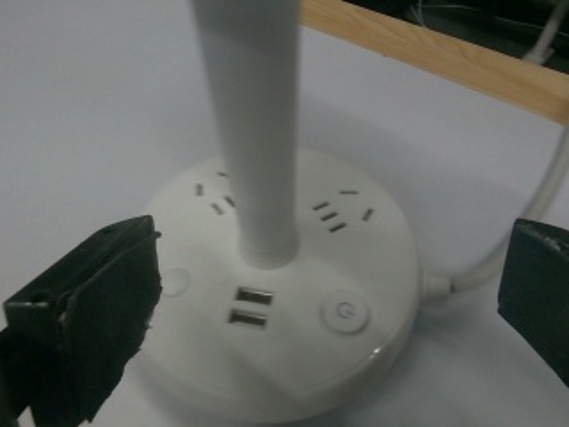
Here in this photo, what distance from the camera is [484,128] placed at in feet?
0.776

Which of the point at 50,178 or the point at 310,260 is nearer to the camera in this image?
the point at 310,260

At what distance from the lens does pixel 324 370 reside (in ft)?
0.401

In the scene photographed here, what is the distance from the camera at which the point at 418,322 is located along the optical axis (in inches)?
6.35

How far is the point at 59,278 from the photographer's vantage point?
64 mm

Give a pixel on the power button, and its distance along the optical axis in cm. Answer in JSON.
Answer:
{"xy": [344, 315], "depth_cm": 13.2}

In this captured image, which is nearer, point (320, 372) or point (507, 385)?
point (320, 372)

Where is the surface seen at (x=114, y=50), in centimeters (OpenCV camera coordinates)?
(-13.1, -12.6, 29.8)

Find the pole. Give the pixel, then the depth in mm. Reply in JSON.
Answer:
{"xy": [256, 134], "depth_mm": 99}

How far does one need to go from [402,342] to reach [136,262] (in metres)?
0.096

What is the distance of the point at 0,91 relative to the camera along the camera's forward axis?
268 millimetres

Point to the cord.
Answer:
(550, 184)

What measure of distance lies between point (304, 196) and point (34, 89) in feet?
0.733

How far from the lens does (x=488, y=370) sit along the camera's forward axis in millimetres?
149

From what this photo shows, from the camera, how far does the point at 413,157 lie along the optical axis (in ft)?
0.729

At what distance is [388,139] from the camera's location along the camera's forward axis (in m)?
0.232

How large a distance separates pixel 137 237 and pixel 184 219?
0.265ft

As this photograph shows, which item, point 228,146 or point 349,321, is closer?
point 228,146

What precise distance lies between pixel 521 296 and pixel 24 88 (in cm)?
31.8

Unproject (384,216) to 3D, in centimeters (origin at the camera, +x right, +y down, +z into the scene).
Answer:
(4.2, 0.1, 15.9)
